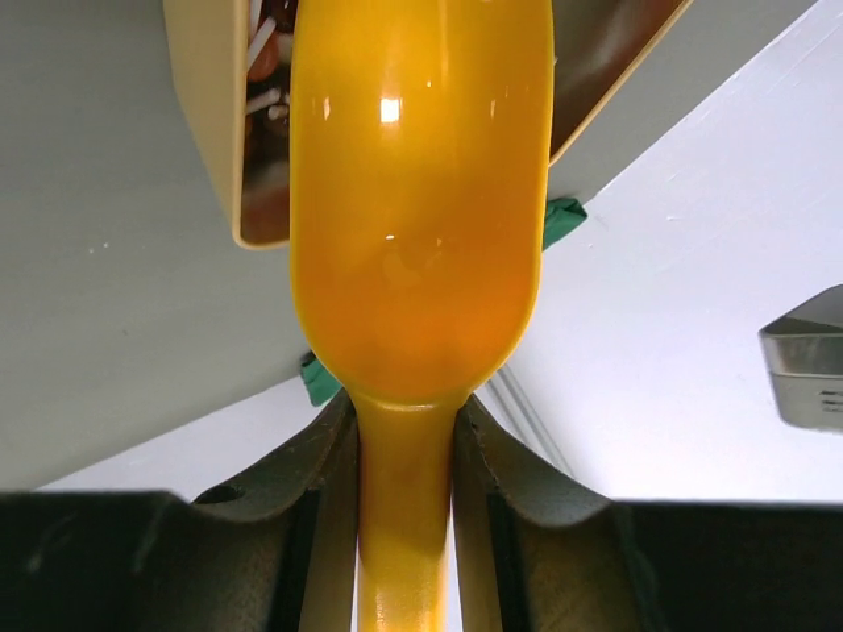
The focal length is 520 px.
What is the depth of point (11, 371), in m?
0.23
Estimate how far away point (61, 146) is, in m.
0.14
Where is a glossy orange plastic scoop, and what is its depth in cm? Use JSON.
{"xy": [415, 198], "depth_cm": 10.5}
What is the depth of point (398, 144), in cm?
10.2
